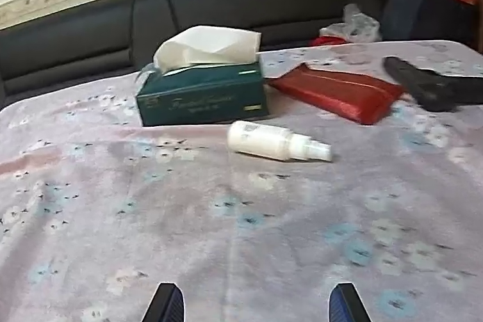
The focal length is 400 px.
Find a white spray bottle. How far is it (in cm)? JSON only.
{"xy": [276, 144], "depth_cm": 34.6}
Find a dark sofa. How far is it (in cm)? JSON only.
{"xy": [196, 6], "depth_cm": 133.6}
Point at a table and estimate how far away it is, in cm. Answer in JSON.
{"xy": [388, 227], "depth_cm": 26.6}
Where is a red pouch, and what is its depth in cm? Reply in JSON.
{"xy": [337, 89], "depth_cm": 44.3}
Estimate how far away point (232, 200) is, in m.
0.31
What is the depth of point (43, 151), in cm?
43.0
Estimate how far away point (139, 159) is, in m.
0.38
